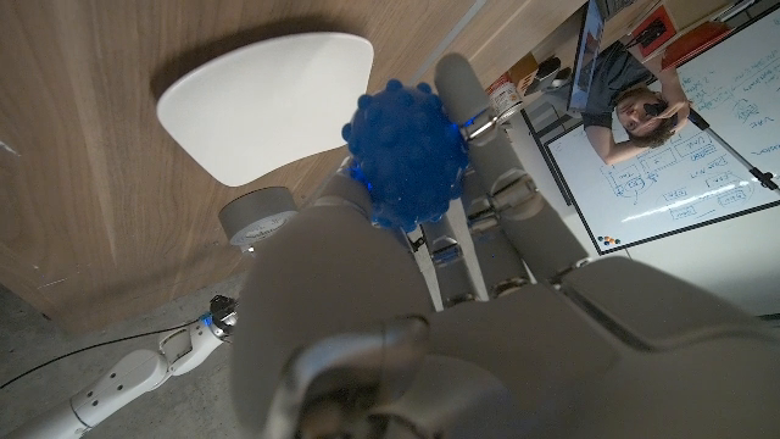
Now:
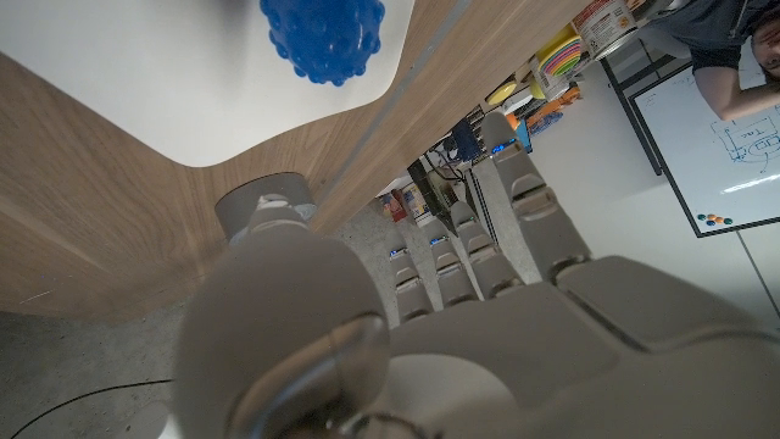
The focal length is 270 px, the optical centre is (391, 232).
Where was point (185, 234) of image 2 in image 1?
[188, 234]
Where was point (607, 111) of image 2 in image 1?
[530, 153]
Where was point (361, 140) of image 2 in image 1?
[336, 166]
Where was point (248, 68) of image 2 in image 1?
[284, 121]
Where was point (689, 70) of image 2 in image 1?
[581, 127]
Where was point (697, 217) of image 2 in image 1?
[598, 239]
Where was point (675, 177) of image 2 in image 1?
[581, 207]
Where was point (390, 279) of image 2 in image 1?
hidden
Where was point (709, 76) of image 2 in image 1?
[595, 132]
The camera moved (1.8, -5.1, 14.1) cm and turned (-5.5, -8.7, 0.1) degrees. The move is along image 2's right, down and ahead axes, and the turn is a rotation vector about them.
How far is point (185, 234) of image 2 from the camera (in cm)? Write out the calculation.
Match in image 1: (188, 234)
Lens distortion: small
With the camera's turn undone = (188, 234) rotated by (5.5, 8.7, -0.1) degrees = (245, 209)
Shift in x = 245 − 185 = 60 px
Pixels from centre = 245 − 391 = -146 px
Depth = (focal length × move right − pixels from centre × move ahead) / shift = (270 × 1.8 − (-146) × 14.1) / 60 = (486 − (-2058.6)) / 60 = 2544.6 / 60 = 42.4 cm
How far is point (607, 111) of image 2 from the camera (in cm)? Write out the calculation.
Match in image 1: (530, 153)
Lens distortion: small, but non-square pixels can throw off triangulation
Depth by eye ≈ 173.3 cm
